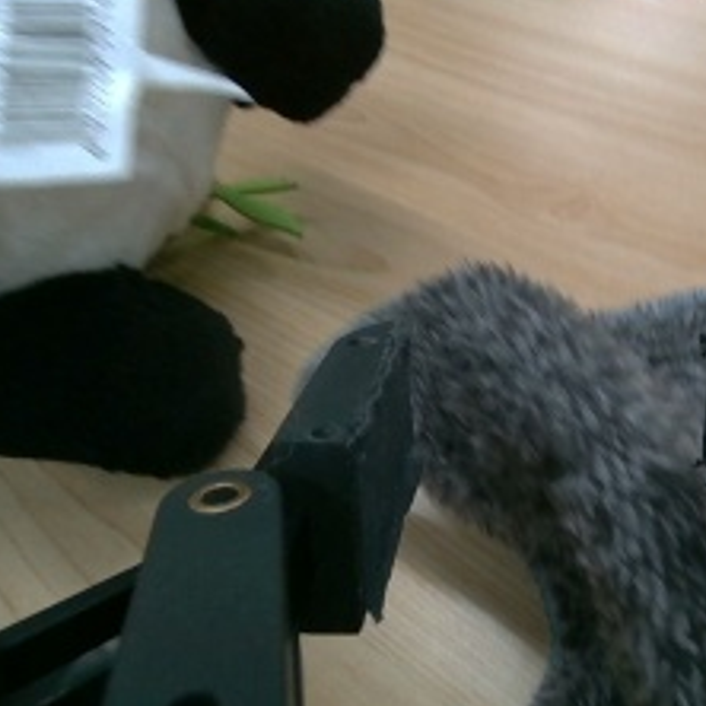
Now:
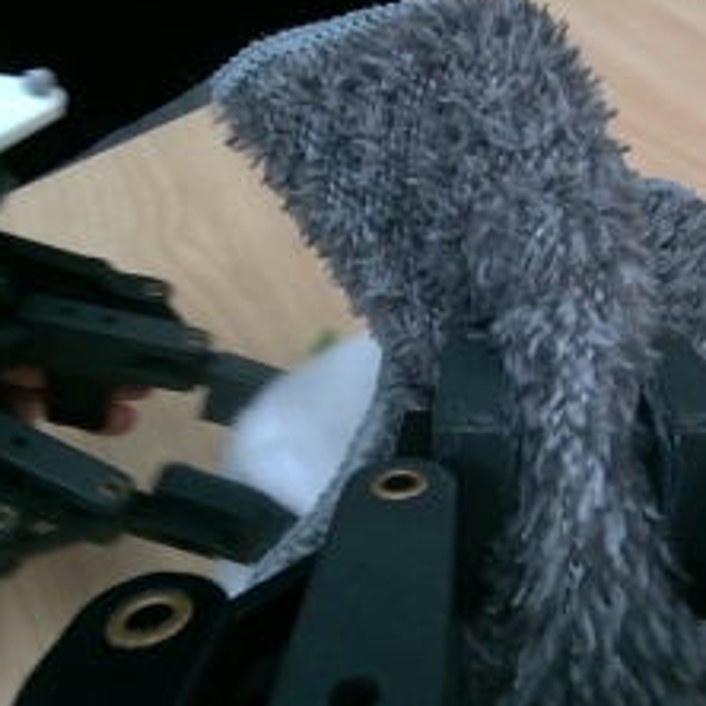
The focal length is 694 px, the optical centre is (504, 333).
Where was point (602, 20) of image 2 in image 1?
out of view
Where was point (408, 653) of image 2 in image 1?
on the gripper
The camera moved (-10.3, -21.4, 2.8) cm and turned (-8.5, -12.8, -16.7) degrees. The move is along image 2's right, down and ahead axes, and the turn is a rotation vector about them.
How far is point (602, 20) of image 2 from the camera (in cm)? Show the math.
Match in image 1: out of view, so can't triangulate
Estimated depth ≈ 42.9 cm
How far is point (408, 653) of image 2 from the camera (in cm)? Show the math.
Match in image 1: it moves with the camera, so can't triangulate
Estimated depth ≈ 5.1 cm
